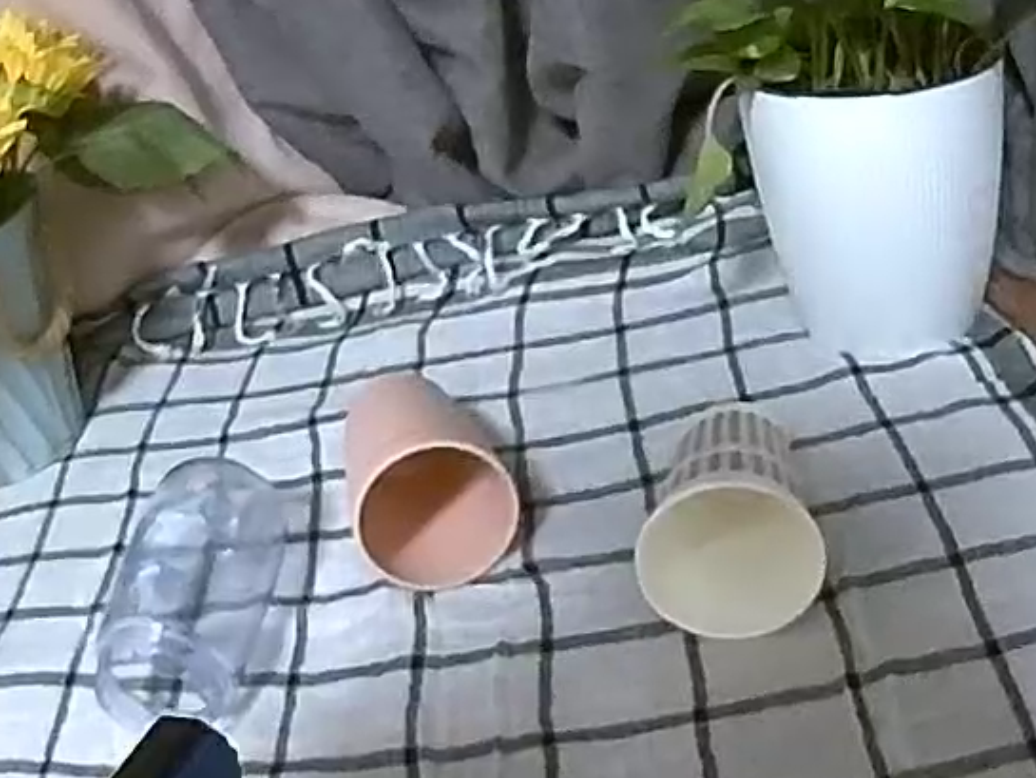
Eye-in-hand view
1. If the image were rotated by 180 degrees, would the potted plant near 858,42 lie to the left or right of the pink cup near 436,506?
left
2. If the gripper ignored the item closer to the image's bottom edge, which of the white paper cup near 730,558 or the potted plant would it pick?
the potted plant
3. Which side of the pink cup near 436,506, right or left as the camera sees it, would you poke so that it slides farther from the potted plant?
right
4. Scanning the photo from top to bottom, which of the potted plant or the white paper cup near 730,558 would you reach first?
the potted plant
